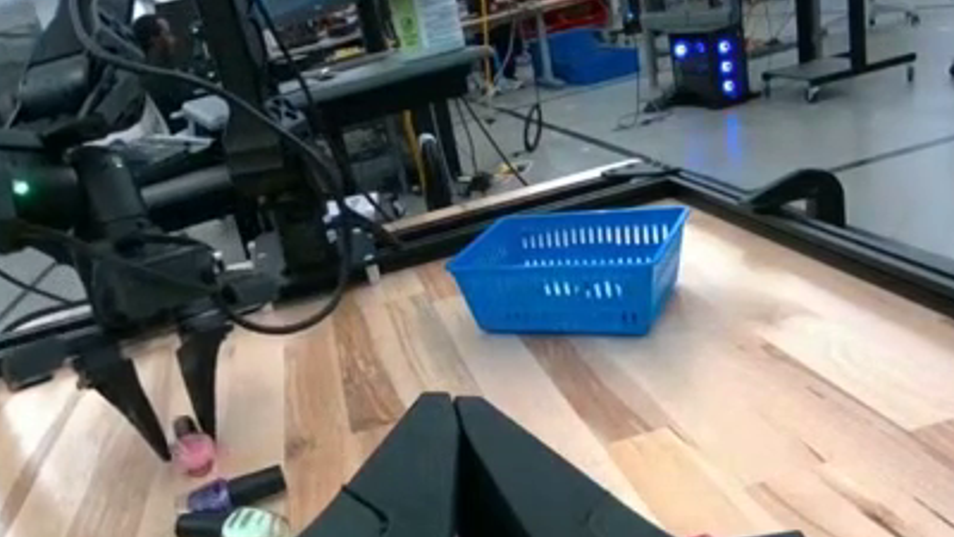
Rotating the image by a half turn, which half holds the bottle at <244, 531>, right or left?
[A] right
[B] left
[A]
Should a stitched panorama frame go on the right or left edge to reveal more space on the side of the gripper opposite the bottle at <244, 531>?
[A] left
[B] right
[B]
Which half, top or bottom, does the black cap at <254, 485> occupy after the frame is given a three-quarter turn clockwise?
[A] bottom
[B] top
[A]
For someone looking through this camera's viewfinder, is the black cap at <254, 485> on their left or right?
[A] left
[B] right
[A]
